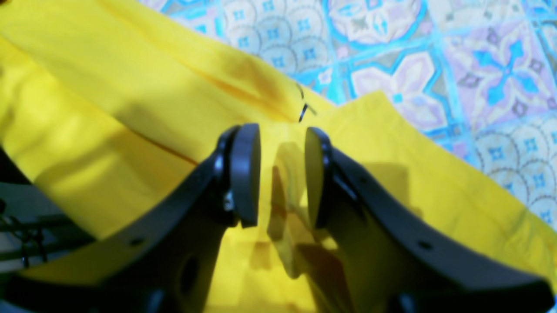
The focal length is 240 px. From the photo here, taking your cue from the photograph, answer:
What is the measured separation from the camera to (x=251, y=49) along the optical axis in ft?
0.691

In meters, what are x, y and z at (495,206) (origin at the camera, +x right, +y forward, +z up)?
(0.140, 0.153, -0.032)

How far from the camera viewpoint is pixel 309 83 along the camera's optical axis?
0.664 feet

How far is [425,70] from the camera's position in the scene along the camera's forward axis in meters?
0.195

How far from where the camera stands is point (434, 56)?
0.195 meters

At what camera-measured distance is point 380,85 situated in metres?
0.196

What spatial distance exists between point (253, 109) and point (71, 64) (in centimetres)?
14.3

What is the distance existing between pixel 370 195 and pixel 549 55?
24.3cm

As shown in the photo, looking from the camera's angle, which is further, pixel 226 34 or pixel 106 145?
pixel 226 34

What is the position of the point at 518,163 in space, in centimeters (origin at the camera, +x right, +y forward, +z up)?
(18.3, 17.9, -0.5)

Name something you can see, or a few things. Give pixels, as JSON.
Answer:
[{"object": "fabric", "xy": [108, 108]}]

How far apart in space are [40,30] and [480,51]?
1.168 feet

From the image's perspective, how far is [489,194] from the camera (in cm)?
15.5

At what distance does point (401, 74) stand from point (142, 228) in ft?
0.691

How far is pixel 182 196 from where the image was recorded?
0.242 feet

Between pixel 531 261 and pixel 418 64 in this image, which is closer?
pixel 531 261

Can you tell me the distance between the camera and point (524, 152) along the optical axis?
0.180m
